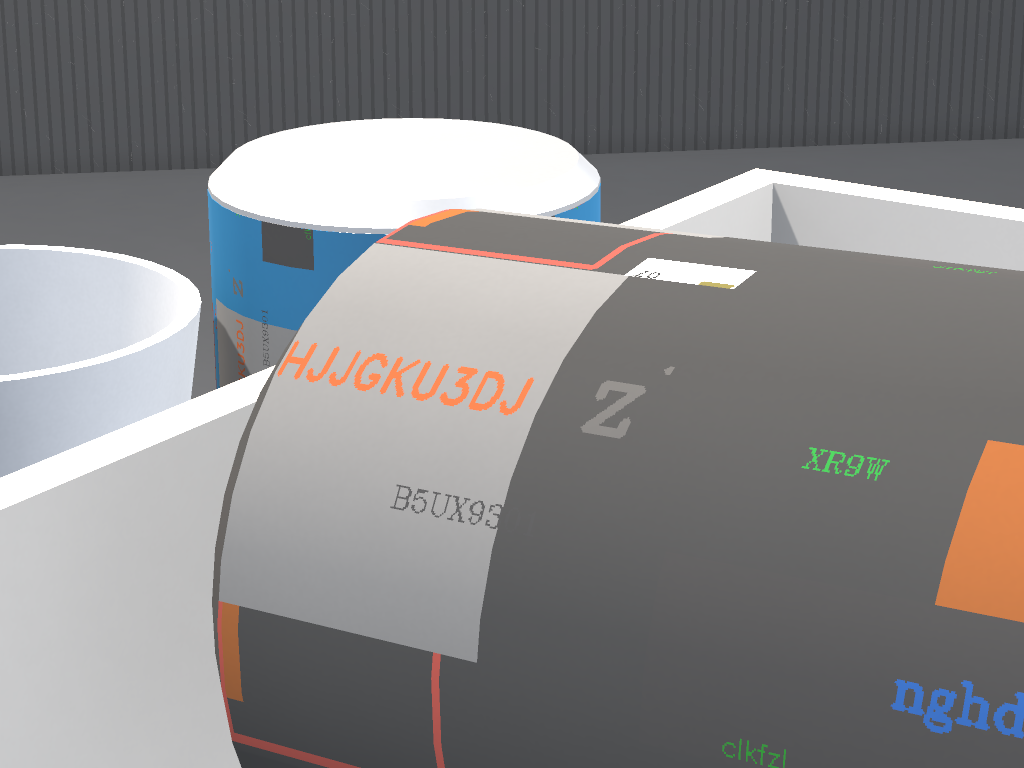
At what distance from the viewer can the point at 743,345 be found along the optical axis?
9.38 inches

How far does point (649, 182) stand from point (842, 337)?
3.463 meters

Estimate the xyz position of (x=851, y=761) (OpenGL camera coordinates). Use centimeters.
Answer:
(3.0, -3.4, -21.7)

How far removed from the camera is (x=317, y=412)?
25.5 centimetres

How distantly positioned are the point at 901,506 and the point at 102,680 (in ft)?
0.347

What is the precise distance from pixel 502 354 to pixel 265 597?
3.6cm

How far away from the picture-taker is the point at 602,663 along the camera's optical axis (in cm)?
23.1

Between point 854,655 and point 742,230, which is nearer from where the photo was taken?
point 854,655

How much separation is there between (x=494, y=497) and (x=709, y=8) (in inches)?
142.84

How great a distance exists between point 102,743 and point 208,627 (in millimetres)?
21

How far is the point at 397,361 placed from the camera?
0.254 metres

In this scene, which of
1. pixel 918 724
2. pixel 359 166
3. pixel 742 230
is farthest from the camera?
pixel 359 166

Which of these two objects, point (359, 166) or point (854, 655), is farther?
point (359, 166)

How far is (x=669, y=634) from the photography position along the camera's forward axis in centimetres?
22.7

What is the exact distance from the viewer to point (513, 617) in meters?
0.237

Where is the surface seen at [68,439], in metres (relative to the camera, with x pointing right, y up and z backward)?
(-0.075, -0.009, -0.412)

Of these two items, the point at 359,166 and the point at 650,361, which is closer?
the point at 650,361

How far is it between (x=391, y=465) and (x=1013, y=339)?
6.4 centimetres

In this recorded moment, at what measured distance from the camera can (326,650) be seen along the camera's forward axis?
9.84 inches

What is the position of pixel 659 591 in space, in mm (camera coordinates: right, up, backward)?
(14, -19, -228)

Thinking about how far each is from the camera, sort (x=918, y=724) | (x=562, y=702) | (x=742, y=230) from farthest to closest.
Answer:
(x=742, y=230), (x=562, y=702), (x=918, y=724)

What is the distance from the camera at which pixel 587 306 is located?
0.250 m

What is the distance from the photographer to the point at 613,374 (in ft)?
0.792
